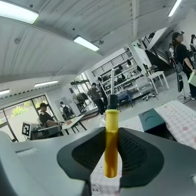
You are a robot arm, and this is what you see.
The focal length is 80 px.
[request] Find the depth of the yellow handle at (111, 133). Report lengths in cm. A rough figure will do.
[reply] 10 cm from the camera.
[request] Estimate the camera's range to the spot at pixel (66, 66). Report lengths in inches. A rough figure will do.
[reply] About 127 in.
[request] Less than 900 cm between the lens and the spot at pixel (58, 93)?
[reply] yes
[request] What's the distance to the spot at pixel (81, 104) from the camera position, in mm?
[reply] 5467 mm or so.
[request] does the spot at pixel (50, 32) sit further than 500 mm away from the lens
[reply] yes
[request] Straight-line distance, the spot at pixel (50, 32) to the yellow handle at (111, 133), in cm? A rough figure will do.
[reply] Roughly 196 cm.
